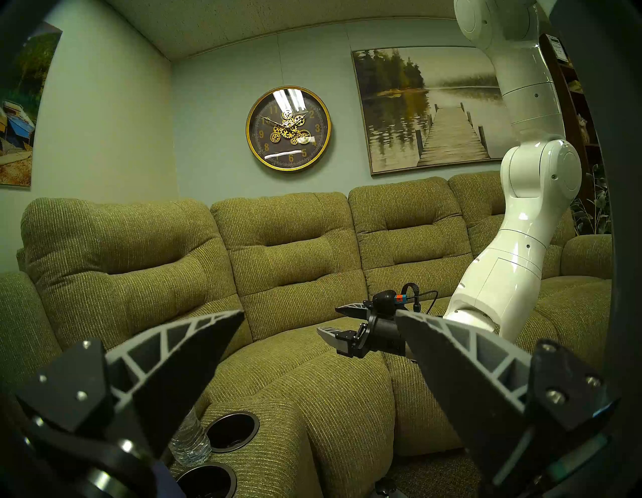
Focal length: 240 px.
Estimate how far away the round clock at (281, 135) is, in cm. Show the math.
Actual size ≈ 58.7 cm
Opposite edges: (258, 158), (319, 98)
Size in pixels = √((319 - 258)² + (158 - 98)²) = 86 px
Depth = focal length × actual size / size in pixels = 240 × 58.7 / 86 = 163.8 cm
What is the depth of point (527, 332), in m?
0.70
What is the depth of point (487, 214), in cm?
122.4
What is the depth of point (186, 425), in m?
0.31
